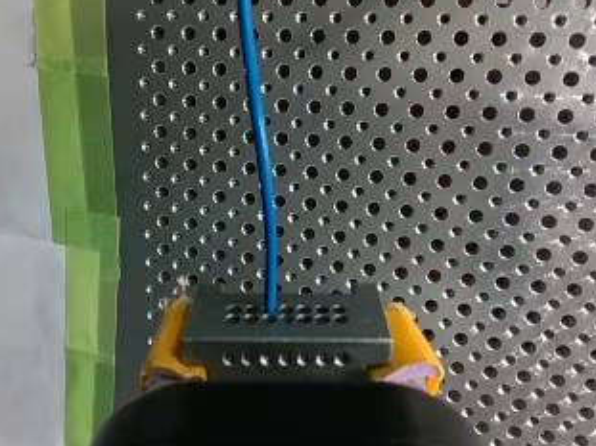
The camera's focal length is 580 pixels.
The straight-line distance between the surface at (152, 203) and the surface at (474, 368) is 237 millimeters.
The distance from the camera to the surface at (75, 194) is 396 millimeters.
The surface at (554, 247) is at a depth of 346 millimeters.
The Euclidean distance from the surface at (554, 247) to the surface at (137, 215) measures 266 millimeters.
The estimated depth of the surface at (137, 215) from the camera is 391 millimeters.
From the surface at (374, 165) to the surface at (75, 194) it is 205 millimeters.
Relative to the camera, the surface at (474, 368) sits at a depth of 372 millimeters.
